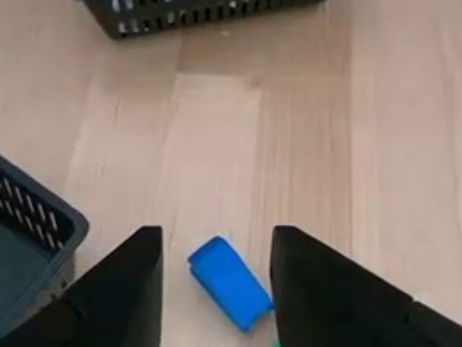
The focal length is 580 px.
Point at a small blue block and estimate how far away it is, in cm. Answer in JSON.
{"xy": [221, 270], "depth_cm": 24.6}
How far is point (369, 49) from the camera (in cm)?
32.0
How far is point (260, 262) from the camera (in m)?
0.27
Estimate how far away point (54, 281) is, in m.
0.23
